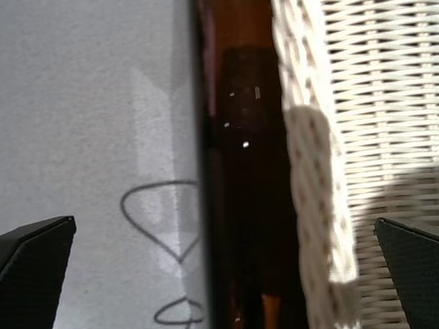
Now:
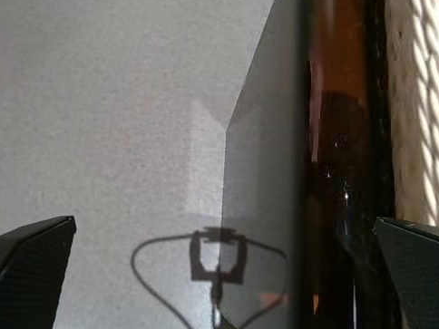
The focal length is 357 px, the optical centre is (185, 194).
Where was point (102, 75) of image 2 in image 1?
[31, 52]
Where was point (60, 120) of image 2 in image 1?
out of view
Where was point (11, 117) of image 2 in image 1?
out of view
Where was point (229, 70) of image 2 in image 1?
[166, 30]
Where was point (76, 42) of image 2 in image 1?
out of view
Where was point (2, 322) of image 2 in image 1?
on the gripper
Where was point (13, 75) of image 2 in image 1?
out of view
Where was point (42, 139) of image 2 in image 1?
out of view
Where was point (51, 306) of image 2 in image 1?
on the gripper
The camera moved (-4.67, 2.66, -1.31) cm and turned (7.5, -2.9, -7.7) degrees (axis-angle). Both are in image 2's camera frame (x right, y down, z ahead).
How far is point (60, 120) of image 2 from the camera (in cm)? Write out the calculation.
Match in image 1: out of view, so can't triangulate
Depth ~ 62.2 cm
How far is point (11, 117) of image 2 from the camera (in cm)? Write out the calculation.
Match in image 1: out of view, so can't triangulate
Depth ~ 64.0 cm
